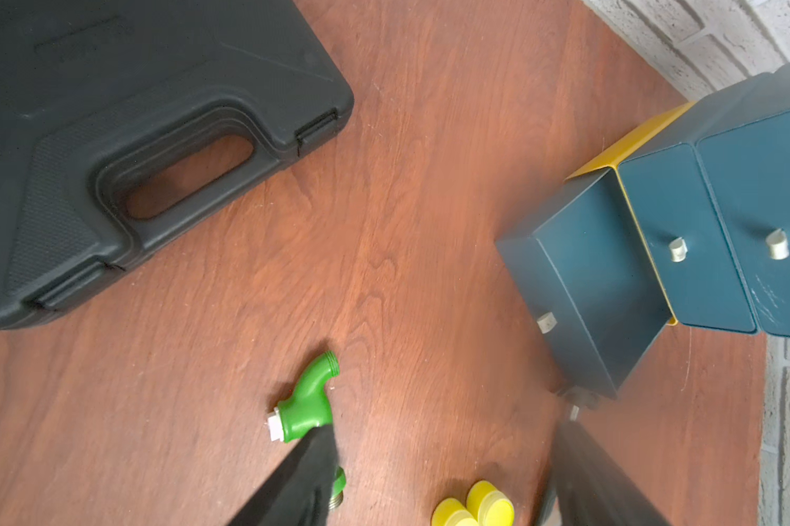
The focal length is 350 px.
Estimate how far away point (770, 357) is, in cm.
65.8
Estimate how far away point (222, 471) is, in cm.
25.6
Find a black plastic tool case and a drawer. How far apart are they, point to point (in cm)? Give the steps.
Black plastic tool case: at (133, 42), depth ~ 20.1 cm
Drawer: at (663, 182), depth ~ 32.6 cm
Gap in the image plane ~ 38.2 cm
Depth gap = 32.6 - 20.1 = 12.5 cm
Total distance = sqrt(gap in the image plane**2 + depth gap**2) = sqrt(38.2**2 + 12.5**2) = 40.2 cm
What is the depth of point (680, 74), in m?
0.581
